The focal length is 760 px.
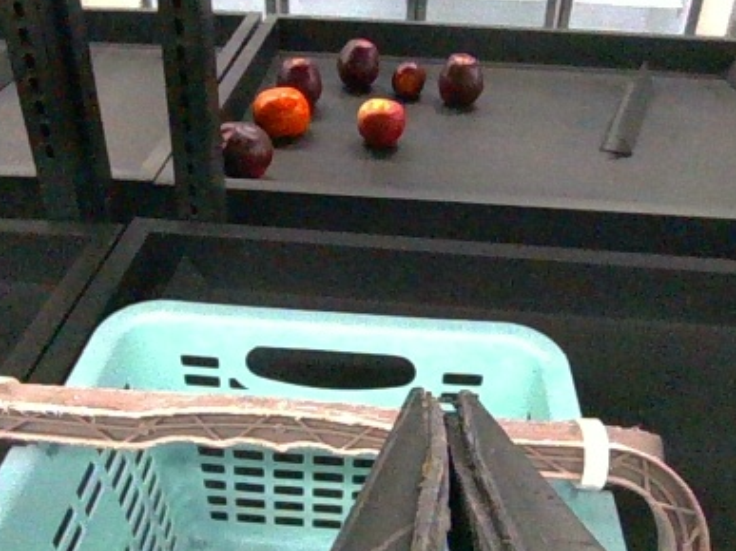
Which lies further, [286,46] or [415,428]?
[286,46]

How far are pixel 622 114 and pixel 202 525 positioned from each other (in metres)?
1.037

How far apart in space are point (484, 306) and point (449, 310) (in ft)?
0.120

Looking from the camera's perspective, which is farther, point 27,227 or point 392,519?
point 27,227

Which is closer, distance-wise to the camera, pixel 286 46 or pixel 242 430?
pixel 242 430

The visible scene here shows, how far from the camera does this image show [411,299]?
0.810 m

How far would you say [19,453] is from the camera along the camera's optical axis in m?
0.364

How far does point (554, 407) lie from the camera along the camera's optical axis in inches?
16.25

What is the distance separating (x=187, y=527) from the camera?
0.541m

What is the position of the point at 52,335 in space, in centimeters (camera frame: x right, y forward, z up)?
(-27.1, 65.3, -5.1)

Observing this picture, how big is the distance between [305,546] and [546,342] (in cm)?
23.3

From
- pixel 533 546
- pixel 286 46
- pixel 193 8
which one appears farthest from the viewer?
pixel 286 46

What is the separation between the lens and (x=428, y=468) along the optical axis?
80mm

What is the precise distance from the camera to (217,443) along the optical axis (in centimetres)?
24.7

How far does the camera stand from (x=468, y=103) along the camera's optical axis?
1336 millimetres

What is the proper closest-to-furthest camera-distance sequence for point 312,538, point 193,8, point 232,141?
1. point 312,538
2. point 193,8
3. point 232,141

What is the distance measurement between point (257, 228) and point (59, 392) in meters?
0.558

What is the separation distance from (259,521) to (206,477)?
0.053 metres

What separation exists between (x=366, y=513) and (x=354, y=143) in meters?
1.139

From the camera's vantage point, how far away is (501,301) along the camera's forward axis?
80.1 cm

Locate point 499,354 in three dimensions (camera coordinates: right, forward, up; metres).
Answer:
(0.079, 0.461, -0.048)

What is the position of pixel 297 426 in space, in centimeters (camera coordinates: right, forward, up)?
(-2.2, 24.5, -4.8)

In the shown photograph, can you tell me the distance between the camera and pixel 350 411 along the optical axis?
0.815 feet
